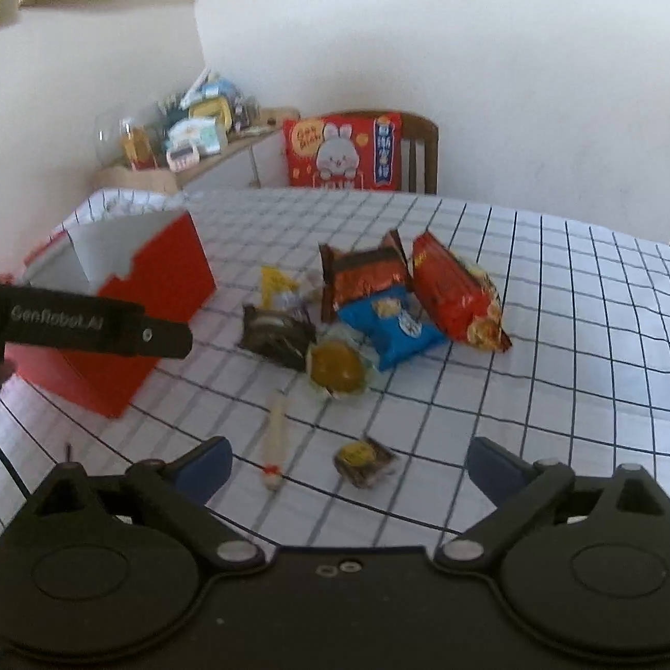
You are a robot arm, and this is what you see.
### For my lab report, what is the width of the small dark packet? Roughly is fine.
3 cm

